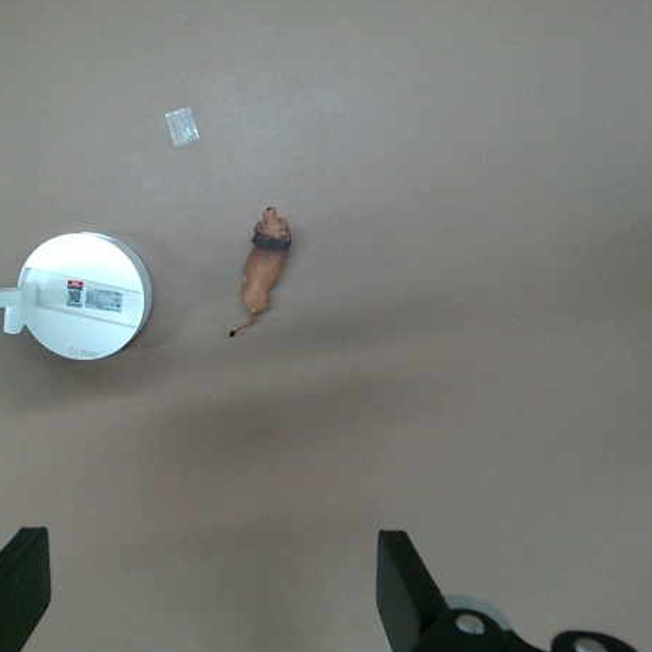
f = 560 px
Quick sanity check: is the small white scrap at (180, 120) closer than 10 inches to the end effector tips?
No.
